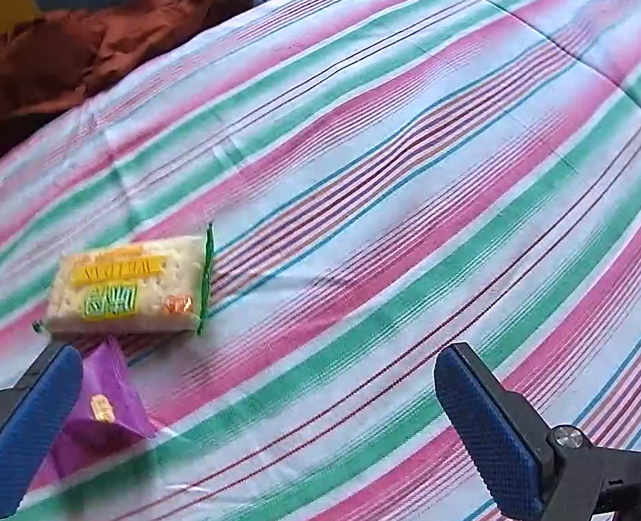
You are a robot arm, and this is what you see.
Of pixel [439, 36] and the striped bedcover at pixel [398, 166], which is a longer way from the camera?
Pixel [439, 36] is further away.
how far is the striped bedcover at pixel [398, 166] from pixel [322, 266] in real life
Around 7.2cm.
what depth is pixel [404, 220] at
It's roughly 21.7cm from the lens.
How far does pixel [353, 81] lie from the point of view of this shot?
26.8cm from the camera.
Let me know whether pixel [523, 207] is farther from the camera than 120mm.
yes
